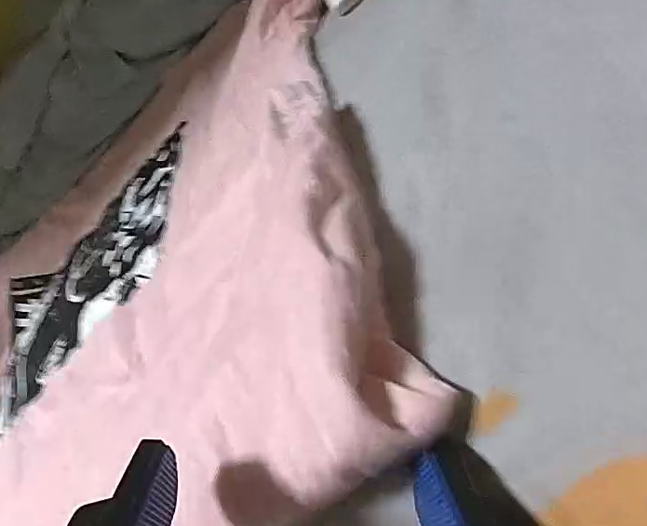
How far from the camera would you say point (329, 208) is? 172 mm
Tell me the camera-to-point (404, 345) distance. 143 mm
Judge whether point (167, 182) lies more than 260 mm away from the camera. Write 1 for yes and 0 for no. 1
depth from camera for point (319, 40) 289 mm
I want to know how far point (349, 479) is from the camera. 125 mm
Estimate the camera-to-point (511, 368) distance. 116 mm
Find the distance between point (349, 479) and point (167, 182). 259 mm
